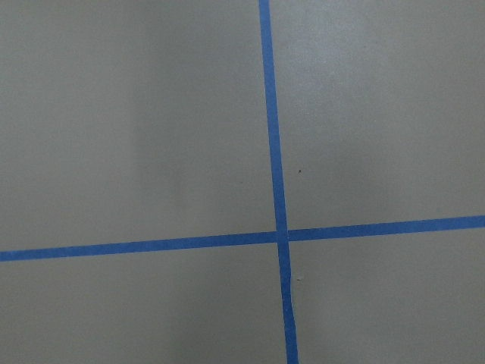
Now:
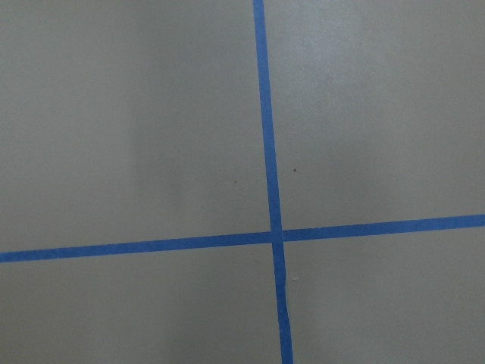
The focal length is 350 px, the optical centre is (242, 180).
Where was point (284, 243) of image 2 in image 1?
[289, 242]
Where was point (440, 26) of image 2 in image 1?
[444, 30]
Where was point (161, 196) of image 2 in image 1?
[167, 196]
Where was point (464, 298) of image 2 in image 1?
[468, 298]
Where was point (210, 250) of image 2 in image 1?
[216, 250]
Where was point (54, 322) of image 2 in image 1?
[62, 320]
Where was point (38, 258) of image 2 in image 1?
[46, 257]
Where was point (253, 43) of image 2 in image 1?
[259, 46]
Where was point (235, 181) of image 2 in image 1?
[241, 182]
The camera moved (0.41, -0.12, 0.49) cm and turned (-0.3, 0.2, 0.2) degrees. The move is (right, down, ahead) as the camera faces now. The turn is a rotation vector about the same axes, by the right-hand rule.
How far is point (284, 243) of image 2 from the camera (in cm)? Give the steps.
In image 1: (289, 242)
Lens distortion: small
Corrected for the turn = (289, 242) rotated by (0.3, -0.2, -0.2) degrees = (288, 240)
Disparity in x = 288 − 284 = 4 px, too small to triangulate
Depth by eye ≈ 31.0 cm
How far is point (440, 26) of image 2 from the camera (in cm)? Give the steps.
In image 1: (444, 30)
Lens distortion: small
Corrected for the turn = (444, 30) rotated by (0.3, -0.2, -0.2) degrees = (442, 27)
Disparity in x = 442 − 440 = 2 px, too small to triangulate
Depth by eye ≈ 31.0 cm
